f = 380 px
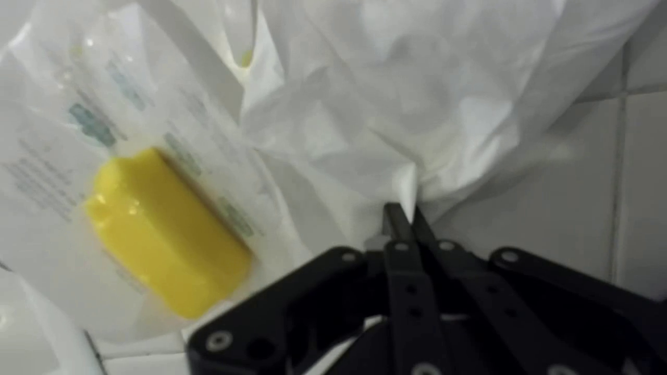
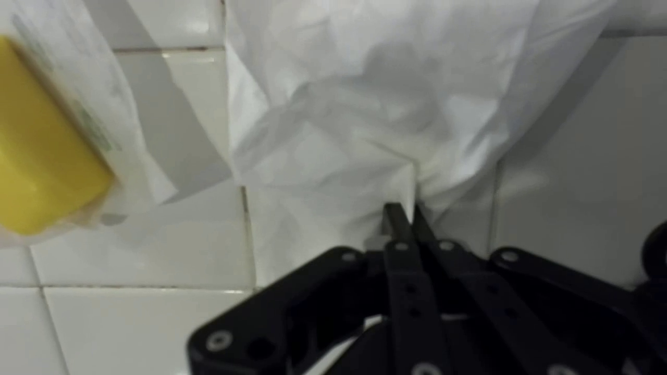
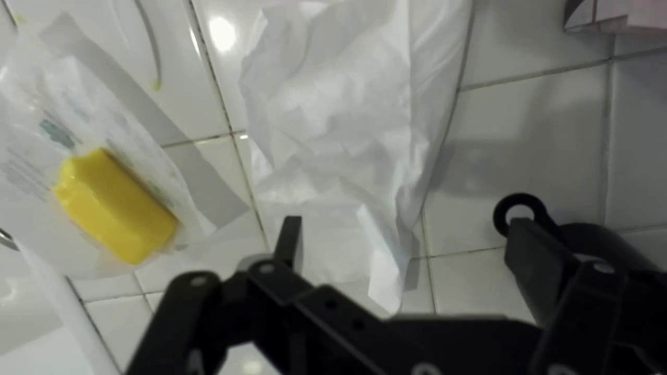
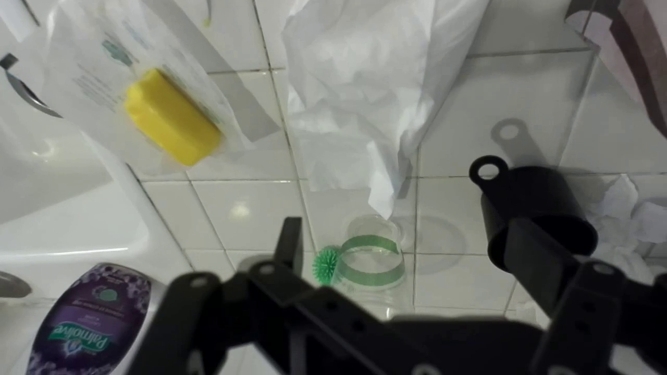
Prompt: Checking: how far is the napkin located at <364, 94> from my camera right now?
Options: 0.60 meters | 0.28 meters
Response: 0.28 meters

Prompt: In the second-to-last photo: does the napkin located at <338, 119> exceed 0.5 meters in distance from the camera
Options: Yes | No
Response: No

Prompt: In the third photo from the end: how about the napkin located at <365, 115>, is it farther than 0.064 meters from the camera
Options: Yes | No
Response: Yes

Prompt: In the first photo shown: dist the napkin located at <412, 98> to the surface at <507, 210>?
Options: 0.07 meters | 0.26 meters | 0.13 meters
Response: 0.07 meters

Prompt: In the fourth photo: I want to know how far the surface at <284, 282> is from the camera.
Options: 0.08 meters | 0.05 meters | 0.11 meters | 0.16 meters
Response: 0.11 meters

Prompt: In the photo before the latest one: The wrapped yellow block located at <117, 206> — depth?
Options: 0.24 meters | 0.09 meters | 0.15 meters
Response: 0.24 meters

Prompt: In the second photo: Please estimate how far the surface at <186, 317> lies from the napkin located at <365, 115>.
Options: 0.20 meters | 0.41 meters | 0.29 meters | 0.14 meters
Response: 0.14 meters

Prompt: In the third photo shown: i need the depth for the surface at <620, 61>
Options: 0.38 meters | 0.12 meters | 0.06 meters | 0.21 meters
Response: 0.21 meters

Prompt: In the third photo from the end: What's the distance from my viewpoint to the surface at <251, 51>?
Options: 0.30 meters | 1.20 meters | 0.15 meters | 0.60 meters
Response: 0.15 meters

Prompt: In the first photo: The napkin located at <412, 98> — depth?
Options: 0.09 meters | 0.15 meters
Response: 0.15 meters

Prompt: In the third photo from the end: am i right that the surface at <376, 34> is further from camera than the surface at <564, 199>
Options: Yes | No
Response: No

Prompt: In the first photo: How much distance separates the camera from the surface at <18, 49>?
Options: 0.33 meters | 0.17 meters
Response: 0.17 meters

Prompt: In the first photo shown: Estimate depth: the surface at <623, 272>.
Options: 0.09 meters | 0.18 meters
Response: 0.18 meters

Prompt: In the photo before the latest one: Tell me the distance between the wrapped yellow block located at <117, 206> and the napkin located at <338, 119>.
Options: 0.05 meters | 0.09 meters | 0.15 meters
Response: 0.15 meters

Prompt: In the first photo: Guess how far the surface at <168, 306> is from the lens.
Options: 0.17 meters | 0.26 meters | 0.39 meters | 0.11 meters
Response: 0.17 meters

